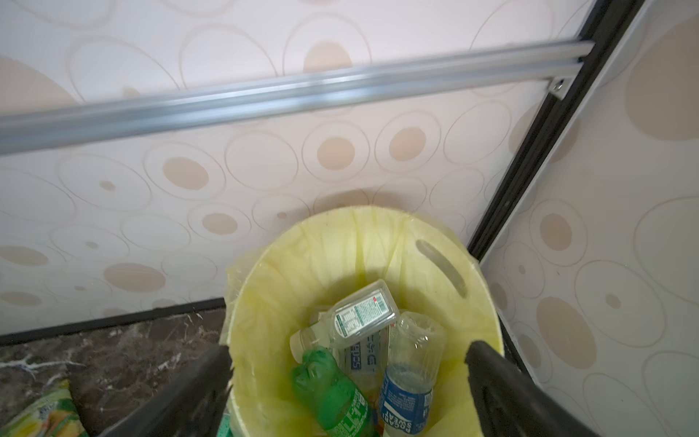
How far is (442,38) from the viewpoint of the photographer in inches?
11.02

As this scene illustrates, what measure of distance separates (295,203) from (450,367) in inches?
12.86

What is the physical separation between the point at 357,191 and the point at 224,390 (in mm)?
364

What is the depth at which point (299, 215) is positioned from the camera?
0.461m

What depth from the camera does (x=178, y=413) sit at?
0.227ft

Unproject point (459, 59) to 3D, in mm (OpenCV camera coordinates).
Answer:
(128, -170, 283)

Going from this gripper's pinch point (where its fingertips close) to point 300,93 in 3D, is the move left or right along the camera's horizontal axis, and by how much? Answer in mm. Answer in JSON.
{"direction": "left", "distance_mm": 55}

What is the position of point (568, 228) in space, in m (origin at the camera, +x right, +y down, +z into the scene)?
(0.339, 0.018, 0.378)

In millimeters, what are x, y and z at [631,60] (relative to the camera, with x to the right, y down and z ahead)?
(320, -165, 276)

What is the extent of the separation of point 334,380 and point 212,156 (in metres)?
0.325

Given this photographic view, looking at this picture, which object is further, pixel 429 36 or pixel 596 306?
pixel 596 306

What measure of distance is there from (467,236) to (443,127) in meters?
0.312

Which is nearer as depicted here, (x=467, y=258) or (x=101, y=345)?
(x=467, y=258)

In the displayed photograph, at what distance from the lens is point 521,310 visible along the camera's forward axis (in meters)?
0.498

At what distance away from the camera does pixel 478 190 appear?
47.6cm

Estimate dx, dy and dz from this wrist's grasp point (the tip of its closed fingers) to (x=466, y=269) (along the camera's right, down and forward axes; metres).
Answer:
(0.132, 0.005, 0.179)

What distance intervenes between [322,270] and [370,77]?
0.872 ft

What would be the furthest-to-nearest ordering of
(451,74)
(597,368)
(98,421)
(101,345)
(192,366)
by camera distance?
1. (101,345)
2. (98,421)
3. (597,368)
4. (451,74)
5. (192,366)

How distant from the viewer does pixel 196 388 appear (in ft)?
0.249

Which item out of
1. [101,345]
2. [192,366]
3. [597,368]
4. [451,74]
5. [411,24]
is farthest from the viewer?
[101,345]

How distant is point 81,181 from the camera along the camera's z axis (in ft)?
1.128

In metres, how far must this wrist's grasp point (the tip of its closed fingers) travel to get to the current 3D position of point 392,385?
0.241

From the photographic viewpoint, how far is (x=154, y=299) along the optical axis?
572 mm

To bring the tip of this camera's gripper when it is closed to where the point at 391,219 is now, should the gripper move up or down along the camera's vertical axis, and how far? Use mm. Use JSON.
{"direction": "up", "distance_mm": 47}

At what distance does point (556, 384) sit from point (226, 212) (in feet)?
2.144

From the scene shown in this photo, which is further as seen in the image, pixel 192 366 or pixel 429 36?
pixel 429 36

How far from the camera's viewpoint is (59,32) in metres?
0.229
